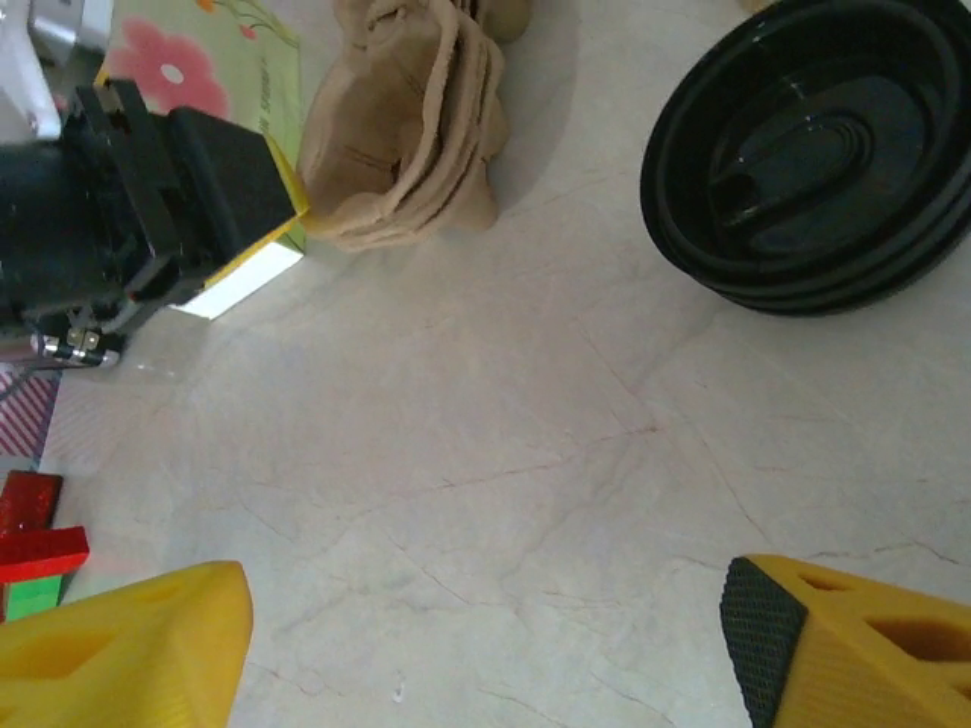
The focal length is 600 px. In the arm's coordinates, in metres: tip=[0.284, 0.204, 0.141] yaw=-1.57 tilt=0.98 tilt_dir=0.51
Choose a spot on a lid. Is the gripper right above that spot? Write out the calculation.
Lid: at (820, 167)
Going straight down, the gripper lands at: (725, 583)
Offset right in the image ~ 0.054 m
Offset up in the image ~ 0.114 m
Image right, in the arm's axes = (cos(yaw), sin(yaw)) = (cos(-1.57), sin(-1.57)) = (0.001, -1.000)
Image up, in the arm's axes = (-sin(yaw), cos(yaw)) = (1.000, 0.001)
Move = offset right * image right + offset up * image up = 0.054 * (0.001, -1.000) + 0.114 * (1.000, 0.001) = (0.114, -0.054) m
New position = tip + move = (0.284, 0.204) + (0.114, -0.054) = (0.398, 0.150) m
Length of the move = sqrt(0.114**2 + (-0.054)**2) = 0.126 m
Lined up (within 0.02 m)? 0.126 >= 0.02, so no
